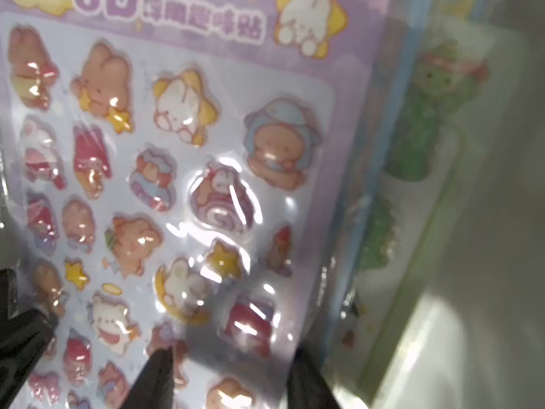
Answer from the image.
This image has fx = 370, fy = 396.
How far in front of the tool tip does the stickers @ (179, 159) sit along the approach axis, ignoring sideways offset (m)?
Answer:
0.016 m
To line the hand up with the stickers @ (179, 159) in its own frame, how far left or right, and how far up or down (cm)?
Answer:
left 1.3 cm / up 4.9 cm
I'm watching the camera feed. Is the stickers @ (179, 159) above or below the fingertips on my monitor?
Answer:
above
